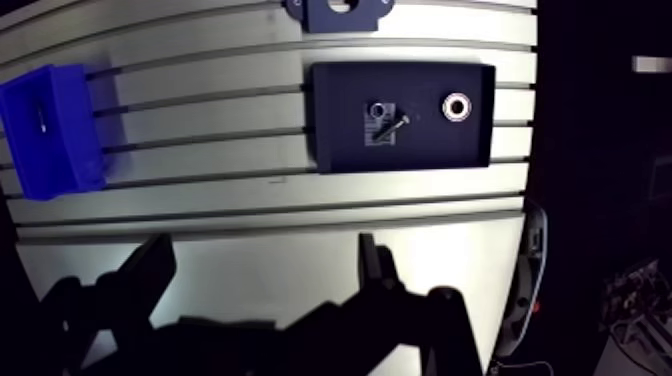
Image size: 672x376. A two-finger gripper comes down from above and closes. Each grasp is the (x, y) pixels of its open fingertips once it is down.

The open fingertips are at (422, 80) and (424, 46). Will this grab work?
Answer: Yes

